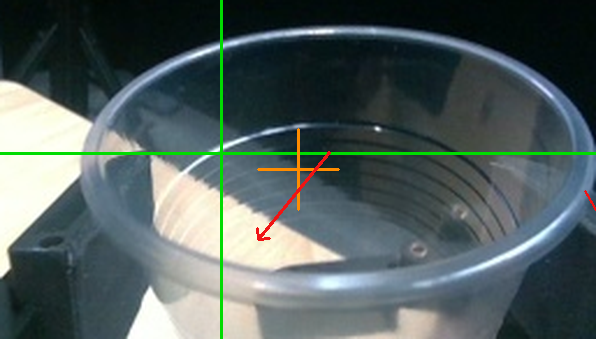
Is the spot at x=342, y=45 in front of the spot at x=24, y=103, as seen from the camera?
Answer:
Yes.
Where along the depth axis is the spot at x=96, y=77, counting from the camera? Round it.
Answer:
About 1.38 m.
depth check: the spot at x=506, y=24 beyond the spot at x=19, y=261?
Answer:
Yes.
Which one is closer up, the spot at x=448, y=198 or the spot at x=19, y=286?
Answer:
The spot at x=19, y=286.
